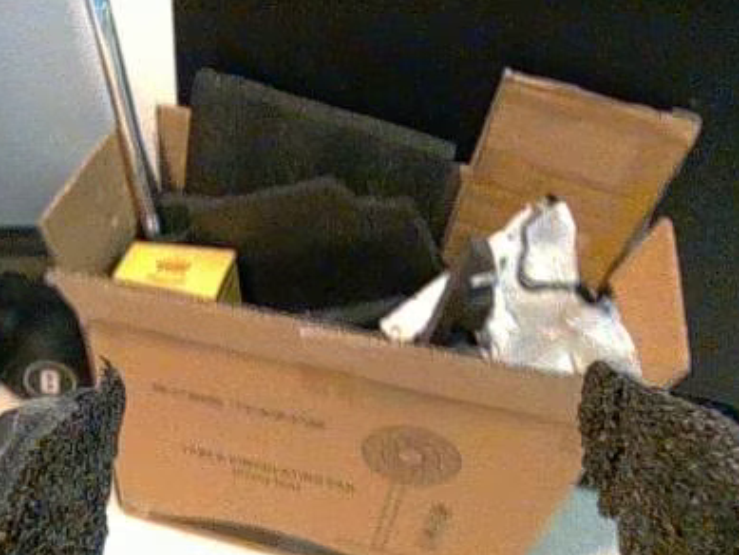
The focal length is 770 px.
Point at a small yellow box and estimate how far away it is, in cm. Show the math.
Pixel: (175, 268)
Endpoints: (117, 266), (236, 276)
Apparent size = sqrt((236 - 117)**2 + (276 - 266)**2) = 119 px
Actual size ~ 10.1 cm
Distance = focal length * actual size / apparent size = 770 * 10.1 / 119 = 65.4 cm
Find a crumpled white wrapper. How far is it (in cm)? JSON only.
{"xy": [534, 293], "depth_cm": 56.4}
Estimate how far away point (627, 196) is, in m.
0.61
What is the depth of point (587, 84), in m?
0.58
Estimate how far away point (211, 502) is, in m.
0.78
